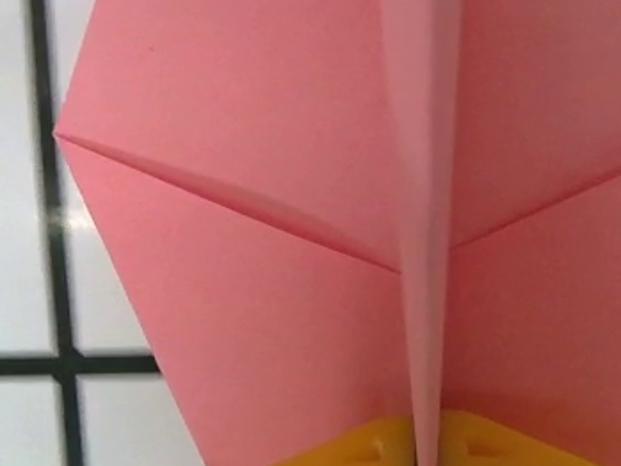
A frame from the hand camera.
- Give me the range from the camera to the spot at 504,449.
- 0.08m
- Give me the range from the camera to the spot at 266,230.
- 0.10m
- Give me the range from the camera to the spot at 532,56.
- 0.09m
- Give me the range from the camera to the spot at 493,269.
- 0.09m
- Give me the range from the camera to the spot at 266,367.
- 0.10m
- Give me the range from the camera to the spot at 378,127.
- 0.09m
